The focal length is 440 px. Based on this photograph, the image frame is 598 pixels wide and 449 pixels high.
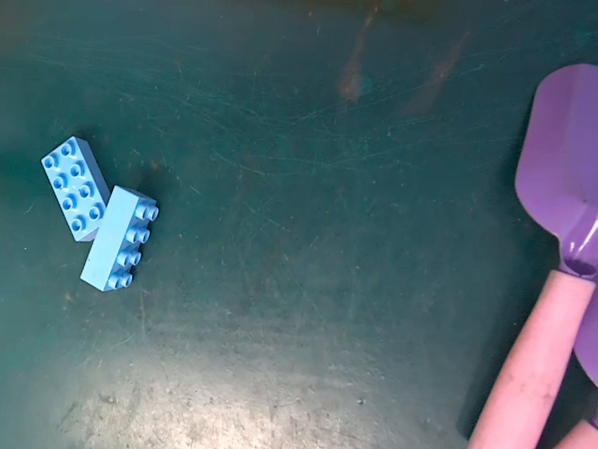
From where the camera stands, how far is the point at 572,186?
0.845ft

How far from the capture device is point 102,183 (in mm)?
289

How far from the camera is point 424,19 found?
29.0cm

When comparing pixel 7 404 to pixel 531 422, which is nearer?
pixel 531 422

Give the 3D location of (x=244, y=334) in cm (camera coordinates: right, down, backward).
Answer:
(-3.7, 6.8, -28.7)

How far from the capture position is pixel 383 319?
0.283 meters

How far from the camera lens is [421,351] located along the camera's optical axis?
28.2 cm

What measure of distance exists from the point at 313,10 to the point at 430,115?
93mm

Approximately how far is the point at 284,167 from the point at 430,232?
0.091 metres

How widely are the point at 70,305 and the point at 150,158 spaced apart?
12.1 cm

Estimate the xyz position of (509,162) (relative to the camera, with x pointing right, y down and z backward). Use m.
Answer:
(0.108, -0.031, -0.284)

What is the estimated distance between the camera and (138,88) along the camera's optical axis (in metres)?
0.298

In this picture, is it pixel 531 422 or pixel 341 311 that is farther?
pixel 341 311

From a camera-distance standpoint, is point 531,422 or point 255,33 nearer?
point 531,422

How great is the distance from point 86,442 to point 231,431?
113 mm

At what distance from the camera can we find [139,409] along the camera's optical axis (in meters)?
0.288

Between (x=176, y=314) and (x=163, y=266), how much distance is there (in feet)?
0.106

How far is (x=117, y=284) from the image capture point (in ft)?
0.889

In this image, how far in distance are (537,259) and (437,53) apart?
120 millimetres

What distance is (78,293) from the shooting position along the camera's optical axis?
0.294 metres

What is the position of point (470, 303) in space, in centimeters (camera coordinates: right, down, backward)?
(9.0, 4.3, -28.1)
